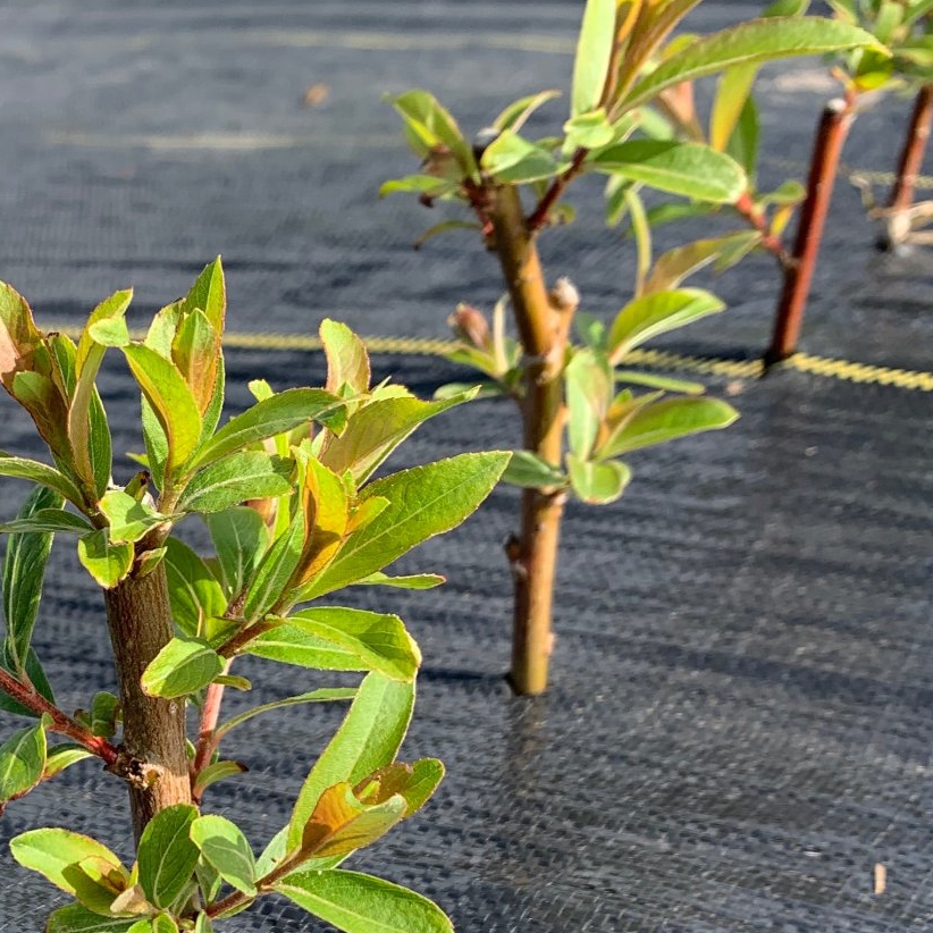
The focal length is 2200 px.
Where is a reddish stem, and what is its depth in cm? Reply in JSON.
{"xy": [809, 227], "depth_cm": 95.0}
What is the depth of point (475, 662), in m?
0.849
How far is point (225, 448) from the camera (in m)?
0.528
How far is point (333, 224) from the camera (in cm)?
127.8
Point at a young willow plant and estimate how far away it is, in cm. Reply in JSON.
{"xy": [154, 608], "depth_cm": 56.3}
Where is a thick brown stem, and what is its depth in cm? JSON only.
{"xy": [538, 434], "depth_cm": 75.6}
